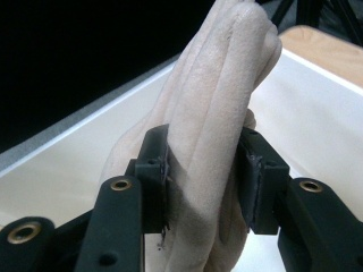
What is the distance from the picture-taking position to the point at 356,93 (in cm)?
15.3

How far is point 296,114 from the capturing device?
22.5 cm

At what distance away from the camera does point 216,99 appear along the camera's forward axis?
0.08 meters

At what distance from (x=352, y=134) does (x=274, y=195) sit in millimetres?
141

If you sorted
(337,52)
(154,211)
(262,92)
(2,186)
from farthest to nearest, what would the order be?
(337,52)
(262,92)
(2,186)
(154,211)

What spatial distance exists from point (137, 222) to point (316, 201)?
44mm

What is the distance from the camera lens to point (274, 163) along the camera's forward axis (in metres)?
0.07

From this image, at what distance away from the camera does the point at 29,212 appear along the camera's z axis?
241mm

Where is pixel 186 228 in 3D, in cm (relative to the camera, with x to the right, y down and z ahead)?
(0.2, 3.0, 8.1)

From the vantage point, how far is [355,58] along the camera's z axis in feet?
1.16

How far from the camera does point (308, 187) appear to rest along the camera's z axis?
0.07 m

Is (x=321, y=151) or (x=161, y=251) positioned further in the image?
(x=321, y=151)

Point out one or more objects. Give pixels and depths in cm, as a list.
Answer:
- white bin [334, 131]: 19.2 cm

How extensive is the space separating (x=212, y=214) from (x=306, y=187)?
0.03 metres

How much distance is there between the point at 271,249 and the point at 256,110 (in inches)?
5.87

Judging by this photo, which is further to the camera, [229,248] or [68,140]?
[68,140]

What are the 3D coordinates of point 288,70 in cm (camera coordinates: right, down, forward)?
(8.6, -5.2, 19.8)

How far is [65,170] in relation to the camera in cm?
23.6
